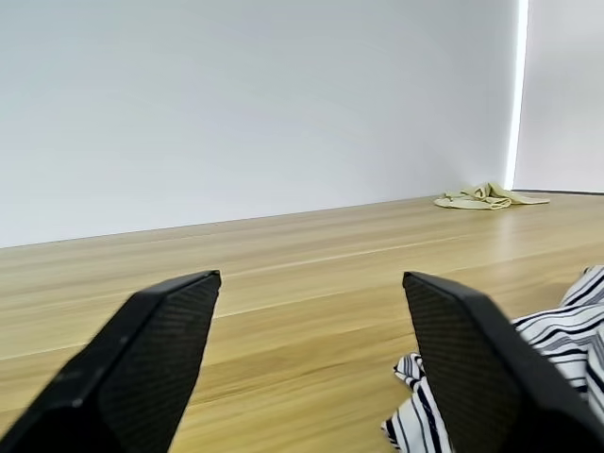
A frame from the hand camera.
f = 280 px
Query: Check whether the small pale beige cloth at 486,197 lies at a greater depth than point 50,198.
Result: Yes
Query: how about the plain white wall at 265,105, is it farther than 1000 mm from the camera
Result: No
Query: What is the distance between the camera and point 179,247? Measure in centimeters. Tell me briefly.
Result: Looking through the camera, point 179,247 is about 54.1 cm away.
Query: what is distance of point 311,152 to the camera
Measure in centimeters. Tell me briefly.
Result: The z-distance from the camera to point 311,152 is 75.6 cm.
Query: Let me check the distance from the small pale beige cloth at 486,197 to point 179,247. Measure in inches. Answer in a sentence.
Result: The actual distance between the small pale beige cloth at 486,197 and point 179,247 is close to 29.4 in.
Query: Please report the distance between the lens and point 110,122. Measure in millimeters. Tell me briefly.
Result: Looking through the camera, point 110,122 is about 615 mm away.
